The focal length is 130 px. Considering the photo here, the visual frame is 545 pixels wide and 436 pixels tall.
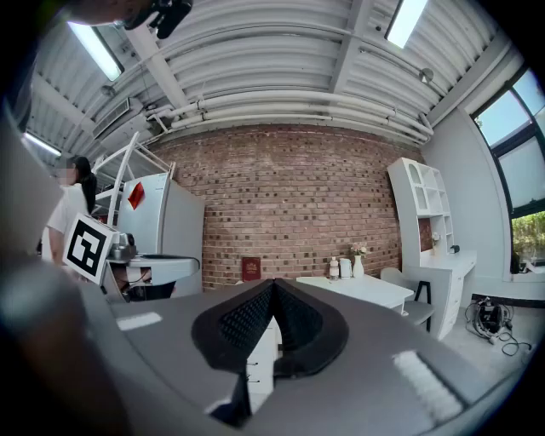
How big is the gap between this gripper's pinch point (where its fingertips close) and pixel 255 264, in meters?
1.049

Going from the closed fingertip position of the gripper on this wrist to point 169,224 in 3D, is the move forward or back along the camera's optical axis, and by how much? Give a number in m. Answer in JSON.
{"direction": "forward", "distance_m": 0.605}

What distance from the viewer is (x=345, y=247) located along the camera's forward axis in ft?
3.721

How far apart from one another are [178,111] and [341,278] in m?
2.401

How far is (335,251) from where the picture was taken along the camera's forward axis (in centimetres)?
113.0

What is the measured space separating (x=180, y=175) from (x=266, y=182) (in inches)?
42.25

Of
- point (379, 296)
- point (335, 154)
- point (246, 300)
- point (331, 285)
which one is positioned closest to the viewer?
point (246, 300)

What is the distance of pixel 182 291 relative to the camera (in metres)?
0.778

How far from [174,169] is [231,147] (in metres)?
0.727

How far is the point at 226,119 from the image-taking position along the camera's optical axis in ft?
4.056

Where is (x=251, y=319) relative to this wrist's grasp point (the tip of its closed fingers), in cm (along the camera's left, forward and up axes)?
(0.7, -4.1, -1.0)

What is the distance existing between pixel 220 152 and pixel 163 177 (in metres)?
0.854

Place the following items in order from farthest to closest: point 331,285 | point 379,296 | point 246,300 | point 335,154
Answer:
point 335,154, point 331,285, point 379,296, point 246,300

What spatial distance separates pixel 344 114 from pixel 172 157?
2227 mm

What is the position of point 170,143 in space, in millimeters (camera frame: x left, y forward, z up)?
(1520, 1426, 1055)

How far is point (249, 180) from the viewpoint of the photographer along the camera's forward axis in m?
1.272

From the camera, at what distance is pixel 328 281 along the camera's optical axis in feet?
3.188

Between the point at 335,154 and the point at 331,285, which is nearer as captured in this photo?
the point at 331,285

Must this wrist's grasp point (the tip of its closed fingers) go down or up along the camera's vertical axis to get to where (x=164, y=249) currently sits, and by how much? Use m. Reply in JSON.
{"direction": "down", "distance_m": 0.158}

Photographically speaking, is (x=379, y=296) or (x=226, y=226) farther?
(x=226, y=226)

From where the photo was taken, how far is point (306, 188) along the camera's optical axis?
1.246m

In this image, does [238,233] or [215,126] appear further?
[215,126]

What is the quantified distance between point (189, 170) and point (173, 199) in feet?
2.572

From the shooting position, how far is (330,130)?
4.560 feet

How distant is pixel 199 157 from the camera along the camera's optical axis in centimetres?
134.7

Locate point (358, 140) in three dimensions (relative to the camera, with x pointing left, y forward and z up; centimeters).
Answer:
(-109.2, 136.5, 98.9)

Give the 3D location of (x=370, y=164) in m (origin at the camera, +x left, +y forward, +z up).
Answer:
(-1.160, 1.293, 0.619)
